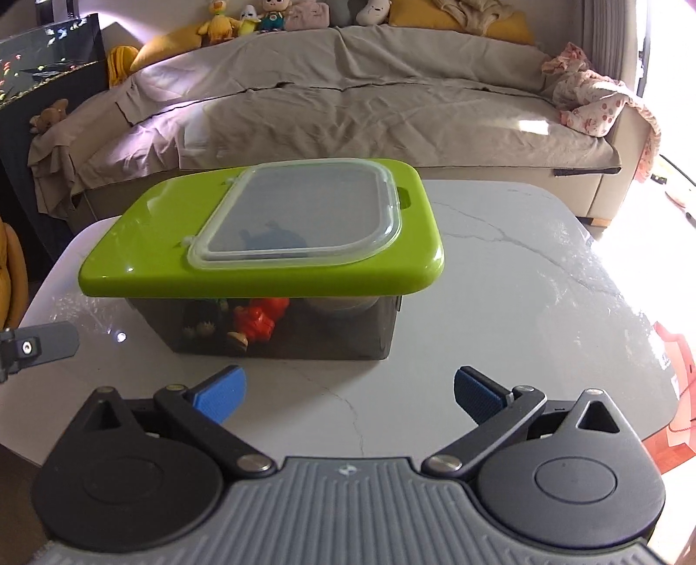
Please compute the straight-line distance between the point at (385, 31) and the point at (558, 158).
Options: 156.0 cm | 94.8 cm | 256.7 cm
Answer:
94.8 cm
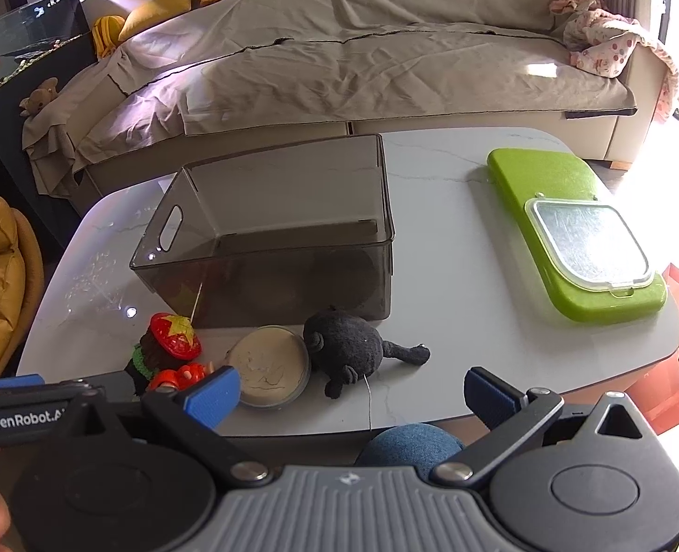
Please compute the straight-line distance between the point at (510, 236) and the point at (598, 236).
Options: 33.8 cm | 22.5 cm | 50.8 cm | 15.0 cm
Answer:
15.0 cm
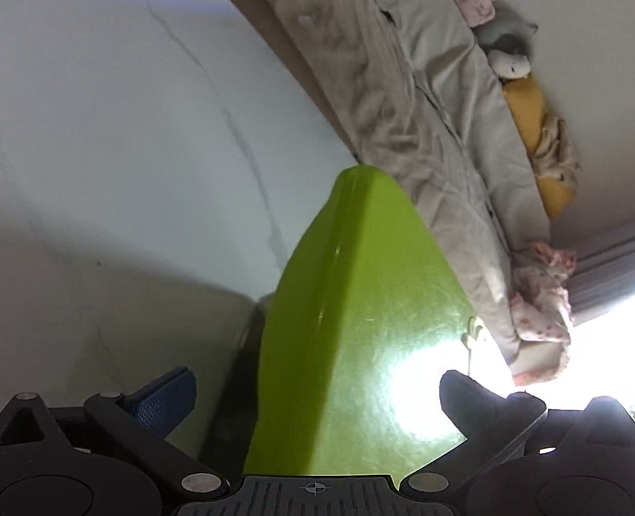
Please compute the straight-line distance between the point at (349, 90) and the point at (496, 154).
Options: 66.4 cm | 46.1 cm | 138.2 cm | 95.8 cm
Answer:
95.8 cm
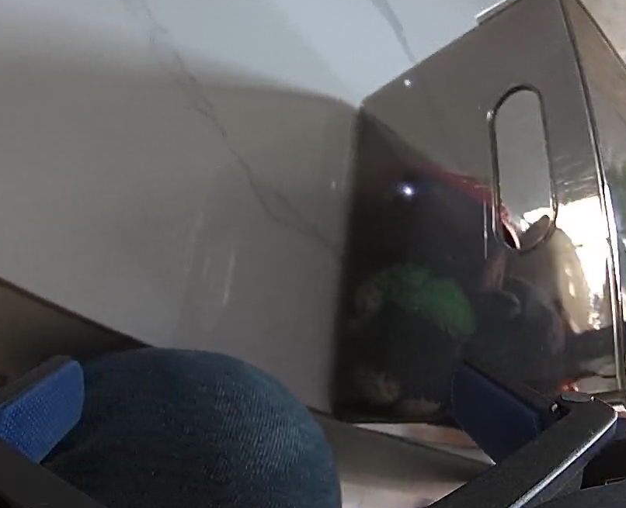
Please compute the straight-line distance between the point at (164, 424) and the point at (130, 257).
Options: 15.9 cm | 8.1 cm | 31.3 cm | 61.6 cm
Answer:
8.1 cm
